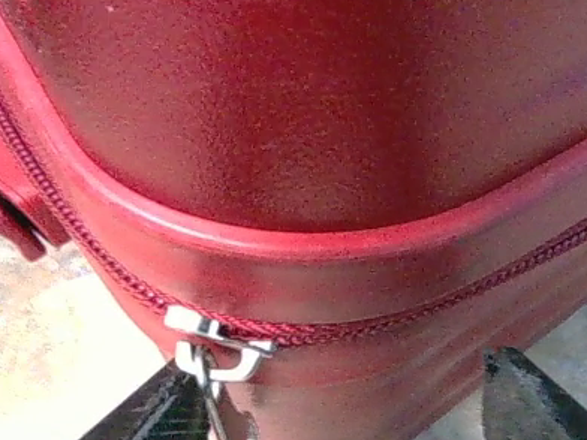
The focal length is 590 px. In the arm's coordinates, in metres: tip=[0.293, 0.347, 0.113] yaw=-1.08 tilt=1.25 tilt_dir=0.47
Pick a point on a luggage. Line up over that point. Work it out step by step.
Luggage: pixel (384, 18)
Going straight down, the gripper lands at: (347, 380)
Offset right in the image ~ 0.000 m
Offset up in the image ~ 0.001 m
Image right, in the arm's axes = (cos(yaw), sin(yaw)) = (cos(-1.08), sin(-1.08)) = (0.471, -0.882)
Image up, in the arm's axes = (-sin(yaw), cos(yaw)) = (0.882, 0.471)
Move = offset right * image right + offset up * image up = 0.000 * (0.471, -0.882) + 0.001 * (0.882, 0.471) = (0.001, 0.000) m
Target = tip + move = (0.293, 0.347) + (0.001, 0.000) = (0.294, 0.347) m
Length of the move = sqrt(0.001**2 + 0.000**2) = 0.001 m
Lined up already (within 0.02 m)? 0.001 < 0.02, so yes
